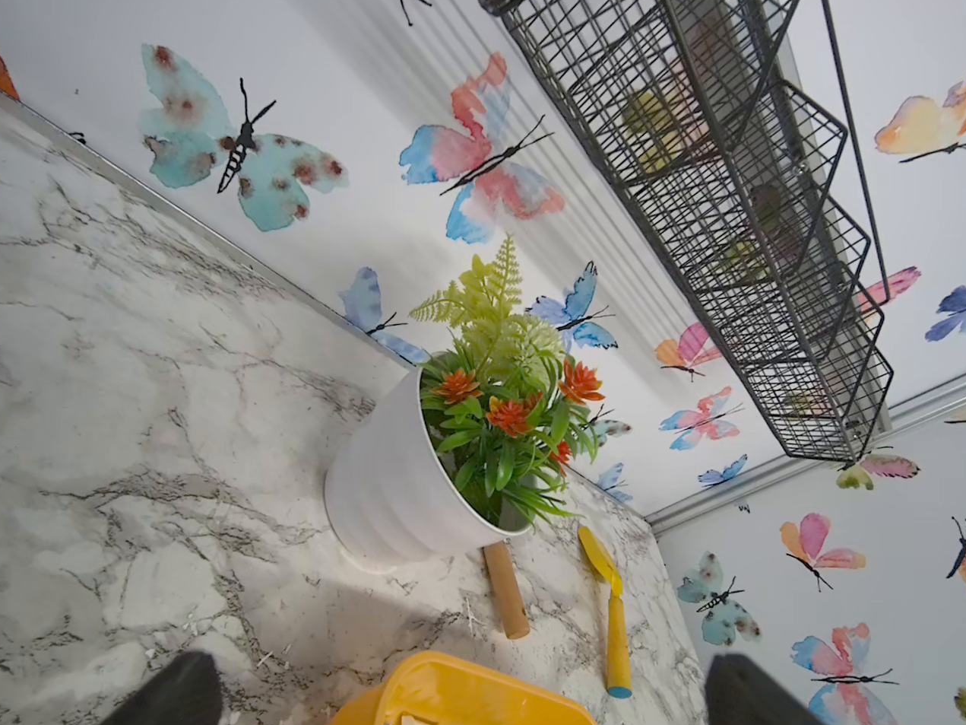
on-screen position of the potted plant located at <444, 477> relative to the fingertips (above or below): above
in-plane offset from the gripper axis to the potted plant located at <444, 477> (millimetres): left: 8 / down: 90
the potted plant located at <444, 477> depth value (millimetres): 295
